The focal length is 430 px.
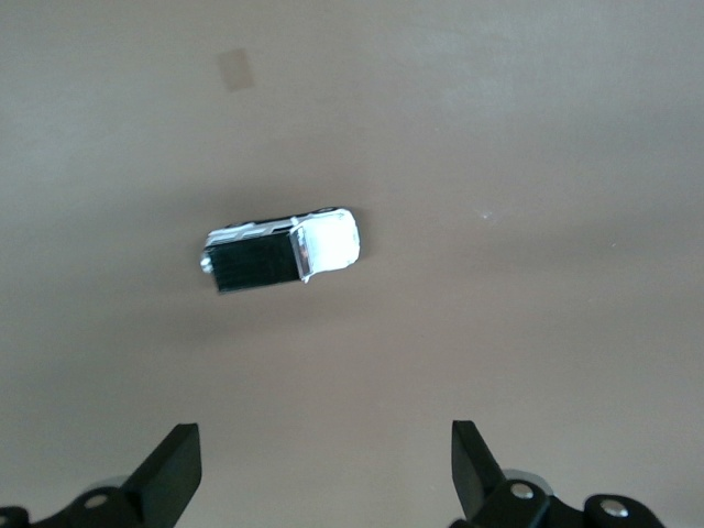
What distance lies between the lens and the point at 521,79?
34.7 cm

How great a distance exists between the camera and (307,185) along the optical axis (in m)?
0.374

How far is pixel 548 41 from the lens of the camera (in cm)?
33.8

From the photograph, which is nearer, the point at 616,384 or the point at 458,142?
the point at 458,142

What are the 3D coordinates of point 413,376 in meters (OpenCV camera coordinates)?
(0.060, 0.112, 0.441)

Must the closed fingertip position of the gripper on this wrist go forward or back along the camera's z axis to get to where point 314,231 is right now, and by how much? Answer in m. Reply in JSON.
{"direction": "forward", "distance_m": 0.192}

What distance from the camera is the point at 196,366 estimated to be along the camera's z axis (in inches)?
16.97

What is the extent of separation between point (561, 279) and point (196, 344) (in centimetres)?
36.2

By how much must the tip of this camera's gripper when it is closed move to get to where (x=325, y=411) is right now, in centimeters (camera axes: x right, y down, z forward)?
(-2.2, 9.0, 28.9)

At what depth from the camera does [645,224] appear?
391 mm

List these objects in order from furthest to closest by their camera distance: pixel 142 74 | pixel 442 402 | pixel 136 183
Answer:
pixel 442 402 > pixel 136 183 > pixel 142 74

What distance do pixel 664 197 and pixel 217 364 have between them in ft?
1.486

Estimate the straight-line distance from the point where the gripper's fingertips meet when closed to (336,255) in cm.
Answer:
21.4

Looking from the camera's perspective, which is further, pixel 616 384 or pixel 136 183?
pixel 616 384

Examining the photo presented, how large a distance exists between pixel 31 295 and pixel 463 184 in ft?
1.363

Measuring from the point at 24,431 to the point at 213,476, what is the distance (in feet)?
0.670

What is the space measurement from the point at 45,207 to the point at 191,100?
6.50 inches

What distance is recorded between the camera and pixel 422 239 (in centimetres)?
39.2

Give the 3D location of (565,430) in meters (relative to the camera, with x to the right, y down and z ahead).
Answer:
(0.233, 0.179, 0.467)

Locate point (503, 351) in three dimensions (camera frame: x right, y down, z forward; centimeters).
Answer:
(15.0, 8.4, 43.2)

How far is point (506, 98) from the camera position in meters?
0.352

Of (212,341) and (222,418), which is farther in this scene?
(222,418)

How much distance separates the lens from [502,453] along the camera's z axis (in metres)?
0.476

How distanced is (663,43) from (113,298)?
52.6cm

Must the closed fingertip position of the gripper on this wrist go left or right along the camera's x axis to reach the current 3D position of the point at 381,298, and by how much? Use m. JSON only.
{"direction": "right", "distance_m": 0.035}

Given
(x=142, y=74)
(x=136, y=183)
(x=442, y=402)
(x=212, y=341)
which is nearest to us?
(x=142, y=74)

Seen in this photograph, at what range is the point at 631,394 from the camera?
453 millimetres
